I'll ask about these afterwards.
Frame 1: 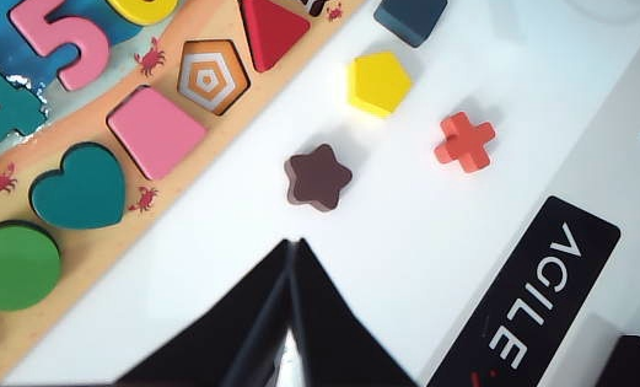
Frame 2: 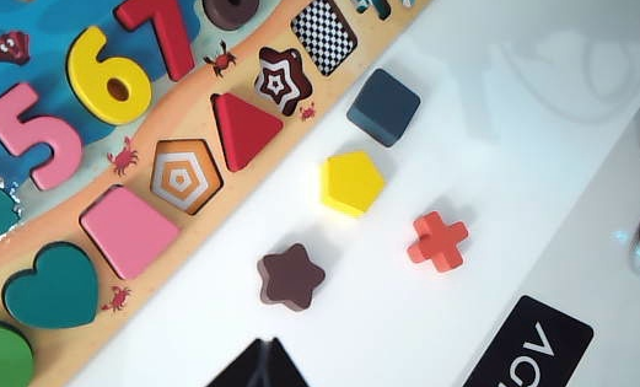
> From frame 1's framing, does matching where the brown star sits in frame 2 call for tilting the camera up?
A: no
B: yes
B
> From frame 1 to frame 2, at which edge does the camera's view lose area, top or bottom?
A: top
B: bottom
B
